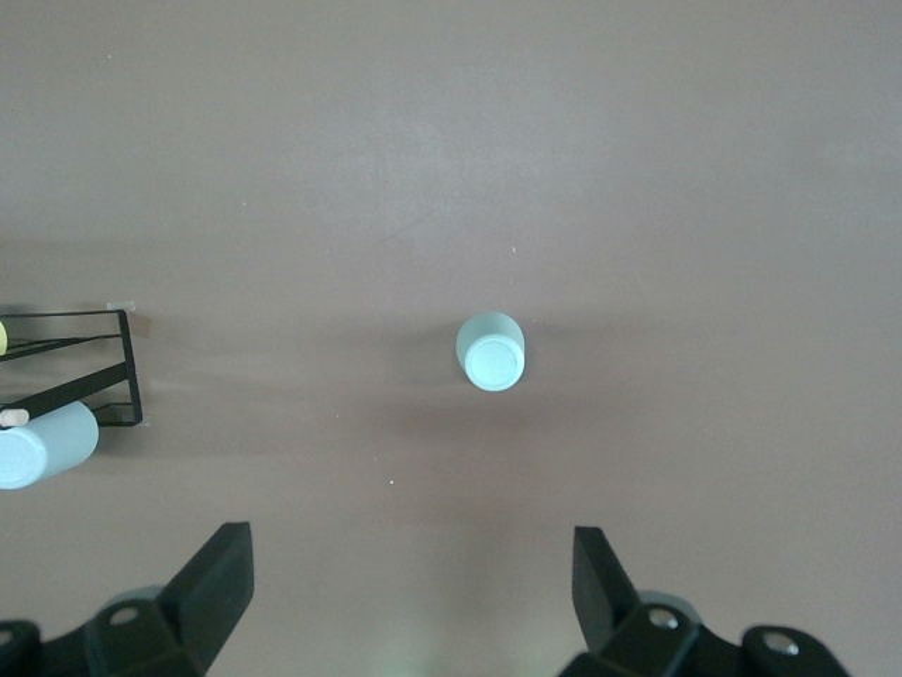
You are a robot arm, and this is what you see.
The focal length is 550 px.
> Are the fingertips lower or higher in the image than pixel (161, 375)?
Lower.
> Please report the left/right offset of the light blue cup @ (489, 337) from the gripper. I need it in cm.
4.7 centimetres to the right.
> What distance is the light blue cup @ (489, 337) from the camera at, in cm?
51.1 centimetres.
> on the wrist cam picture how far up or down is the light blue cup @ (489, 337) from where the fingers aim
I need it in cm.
2.2 centimetres up.
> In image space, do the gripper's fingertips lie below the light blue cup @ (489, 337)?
Yes.
